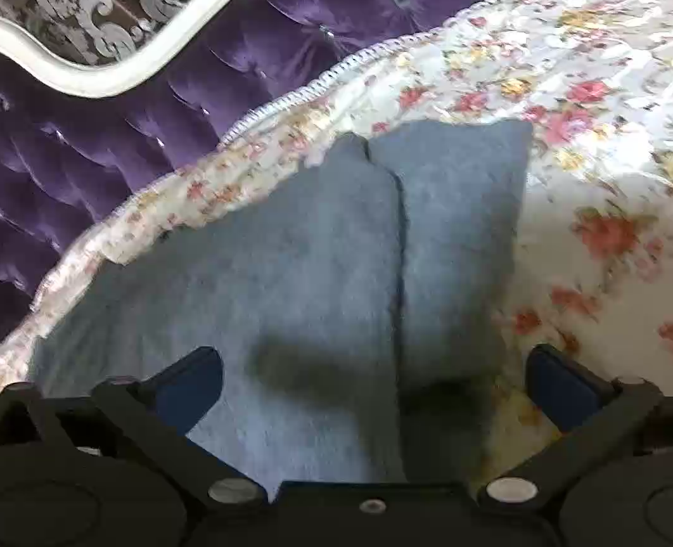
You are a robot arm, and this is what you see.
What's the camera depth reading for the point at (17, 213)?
It's 64.6 centimeters away.
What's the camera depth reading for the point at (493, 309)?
It's 15.3 centimeters away.
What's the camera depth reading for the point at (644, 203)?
It's 14.1 centimeters away.
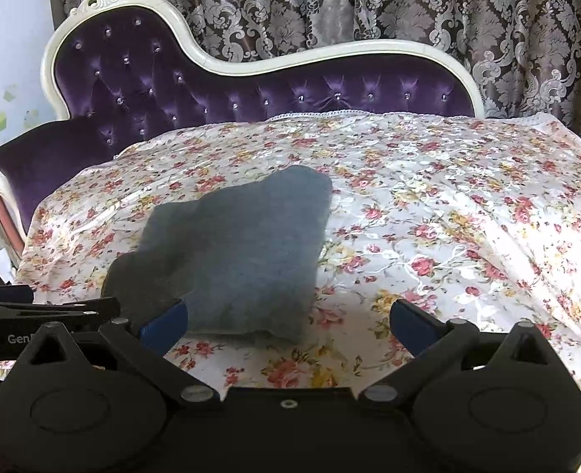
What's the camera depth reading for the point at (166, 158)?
It's 60.9 centimeters away.
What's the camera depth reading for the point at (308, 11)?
It's 62.9 centimeters away.
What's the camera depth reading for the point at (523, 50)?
It's 52.3 centimeters away.
